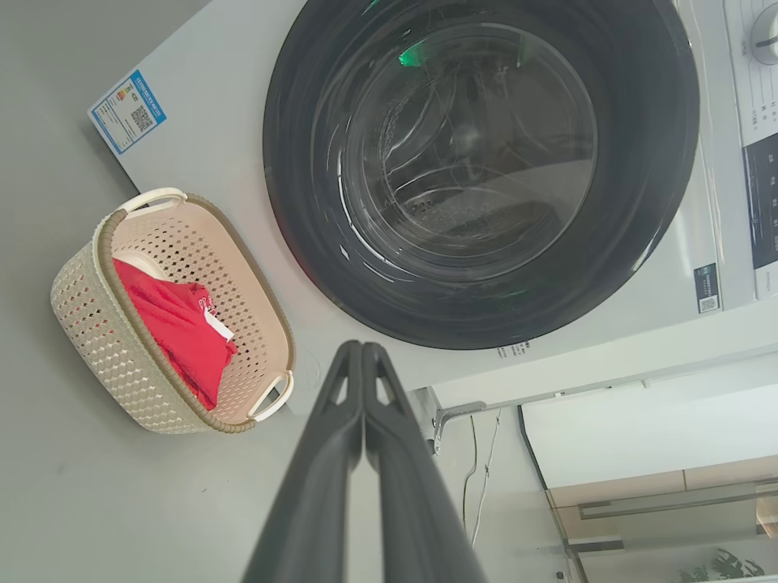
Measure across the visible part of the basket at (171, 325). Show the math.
Physical span ≈ 23.5 cm
Edge pixels: (96, 375), (257, 270)
Span in the image = √((257 - 96)² + (375 - 270)²) = 192 px
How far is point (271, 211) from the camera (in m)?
0.54
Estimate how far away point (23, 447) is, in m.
0.37
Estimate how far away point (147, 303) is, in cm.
43.8
